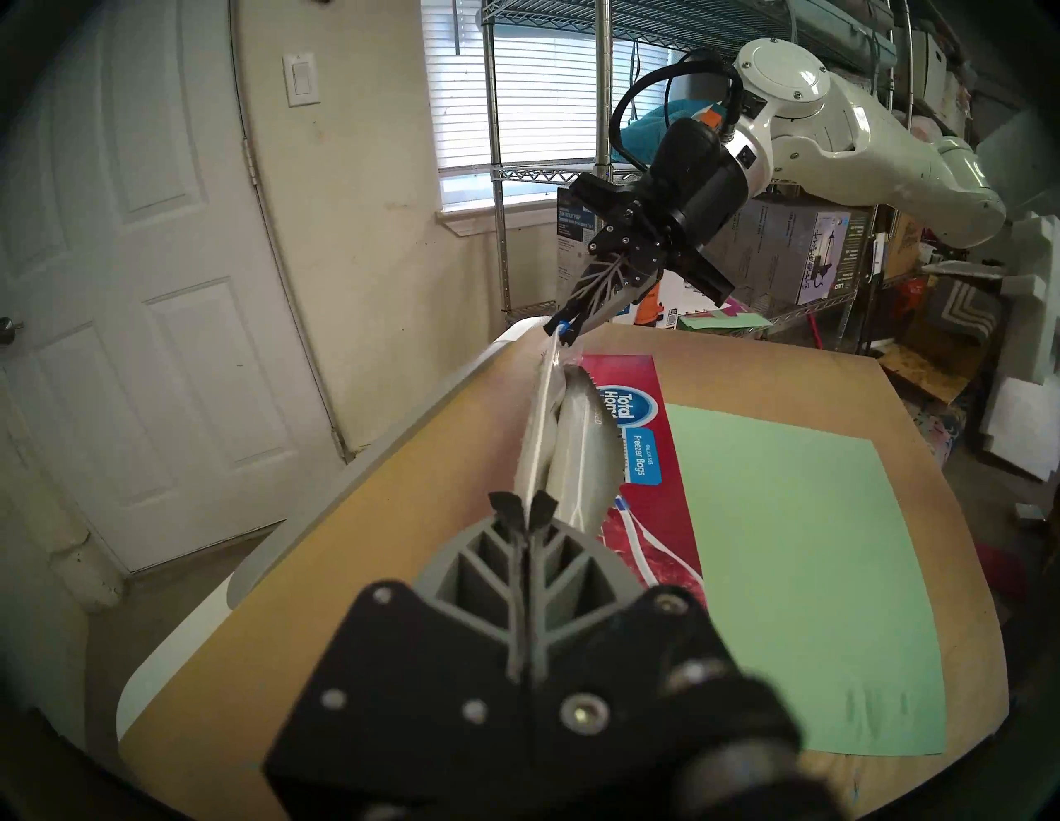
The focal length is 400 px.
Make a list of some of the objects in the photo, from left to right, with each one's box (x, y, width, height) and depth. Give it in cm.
- white light switch: [283, 53, 37, 54]; 71.7 cm
- white window blind: [421, 0, 248, 170]; 103.5 cm
- metal wire shelf: [496, 163, 144, 22]; 82.1 cm
- metal wire shelf: [505, 300, 53, 27]; 122.0 cm
- cardboard box: [555, 187, 47, 118]; 86.9 cm
- red freezer bag box: [581, 354, 125, 251]; 26.3 cm
- green paper sheet: [667, 405, 279, 350]; 21.6 cm
- green paper sheet: [679, 313, 94, 18]; 98.3 cm
- cardboard box: [704, 198, 164, 113]; 108.0 cm
- metal wire shelf: [732, 293, 124, 43]; 114.4 cm
- cardboard box: [884, 213, 39, 67]; 134.8 cm

